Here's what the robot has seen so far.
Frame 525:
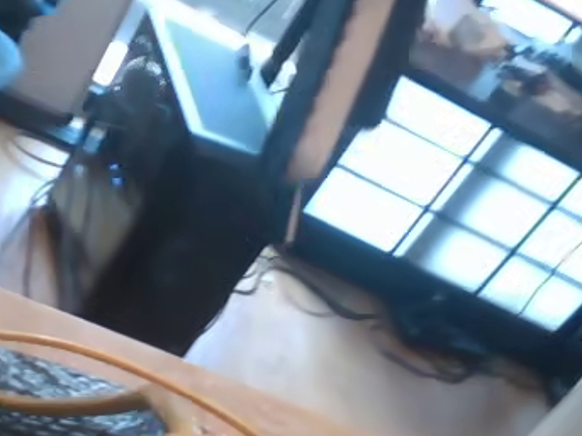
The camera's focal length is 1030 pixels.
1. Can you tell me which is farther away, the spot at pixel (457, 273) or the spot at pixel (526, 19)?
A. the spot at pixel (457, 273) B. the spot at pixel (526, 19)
A
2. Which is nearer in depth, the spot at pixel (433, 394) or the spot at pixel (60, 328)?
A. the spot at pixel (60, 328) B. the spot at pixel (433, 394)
A
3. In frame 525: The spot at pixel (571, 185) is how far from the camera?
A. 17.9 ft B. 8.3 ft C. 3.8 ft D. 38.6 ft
B
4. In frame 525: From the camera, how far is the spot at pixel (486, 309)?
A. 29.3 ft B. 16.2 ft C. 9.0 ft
C
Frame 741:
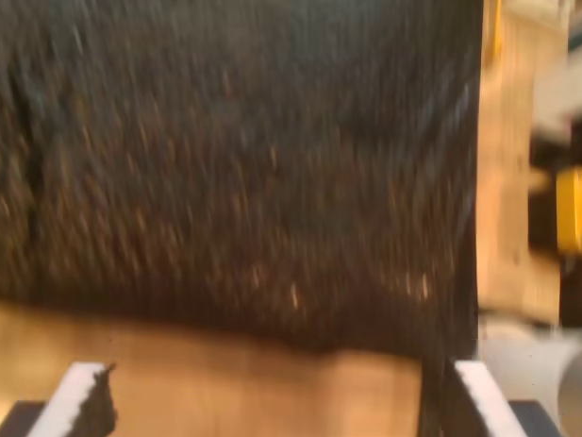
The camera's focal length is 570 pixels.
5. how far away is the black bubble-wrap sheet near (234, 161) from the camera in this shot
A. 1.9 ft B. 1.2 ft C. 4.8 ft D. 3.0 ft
B
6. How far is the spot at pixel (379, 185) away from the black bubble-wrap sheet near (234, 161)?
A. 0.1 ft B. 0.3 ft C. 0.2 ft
B
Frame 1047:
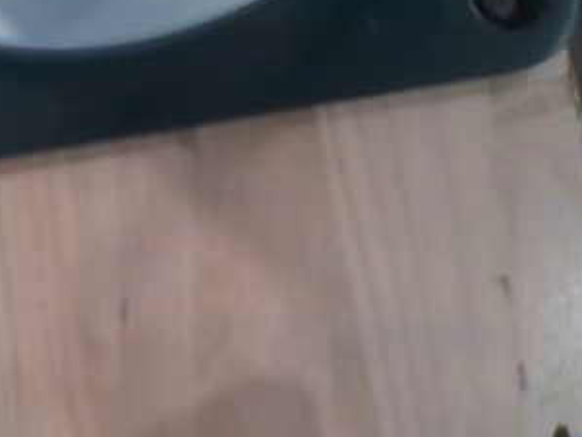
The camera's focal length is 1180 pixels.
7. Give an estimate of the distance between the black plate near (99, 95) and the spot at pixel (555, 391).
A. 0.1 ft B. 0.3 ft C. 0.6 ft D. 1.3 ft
B
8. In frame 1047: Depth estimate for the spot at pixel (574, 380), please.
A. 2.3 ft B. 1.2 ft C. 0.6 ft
C
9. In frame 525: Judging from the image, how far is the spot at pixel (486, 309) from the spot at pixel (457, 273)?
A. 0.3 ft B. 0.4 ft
B
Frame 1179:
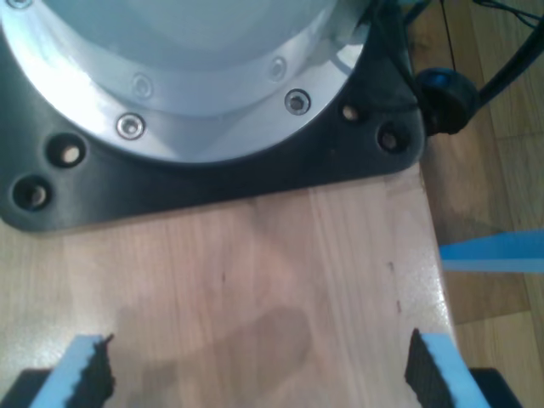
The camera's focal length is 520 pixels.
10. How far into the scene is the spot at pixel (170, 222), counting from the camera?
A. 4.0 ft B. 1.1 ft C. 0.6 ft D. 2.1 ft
C
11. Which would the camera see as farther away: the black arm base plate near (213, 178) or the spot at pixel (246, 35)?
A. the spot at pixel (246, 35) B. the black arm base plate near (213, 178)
B
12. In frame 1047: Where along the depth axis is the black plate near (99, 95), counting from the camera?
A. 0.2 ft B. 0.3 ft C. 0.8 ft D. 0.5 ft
D
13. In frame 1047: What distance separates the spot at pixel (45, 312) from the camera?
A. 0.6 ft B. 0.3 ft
A
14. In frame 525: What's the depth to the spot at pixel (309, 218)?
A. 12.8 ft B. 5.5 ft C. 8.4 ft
C
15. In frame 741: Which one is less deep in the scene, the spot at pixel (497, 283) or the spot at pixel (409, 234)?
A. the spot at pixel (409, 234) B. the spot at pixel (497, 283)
A
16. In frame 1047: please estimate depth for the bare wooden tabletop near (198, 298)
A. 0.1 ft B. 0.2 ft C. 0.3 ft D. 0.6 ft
D
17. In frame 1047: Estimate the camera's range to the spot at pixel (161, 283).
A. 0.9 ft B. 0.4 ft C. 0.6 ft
C
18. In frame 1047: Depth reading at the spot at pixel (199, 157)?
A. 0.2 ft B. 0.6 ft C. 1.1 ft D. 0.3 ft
B
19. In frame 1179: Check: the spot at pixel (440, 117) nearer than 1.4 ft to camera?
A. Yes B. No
A
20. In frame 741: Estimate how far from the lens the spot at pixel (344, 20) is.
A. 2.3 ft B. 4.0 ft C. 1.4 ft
C
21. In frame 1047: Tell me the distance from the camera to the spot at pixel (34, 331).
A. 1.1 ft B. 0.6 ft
B
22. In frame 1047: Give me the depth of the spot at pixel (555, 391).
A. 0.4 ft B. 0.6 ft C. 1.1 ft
B
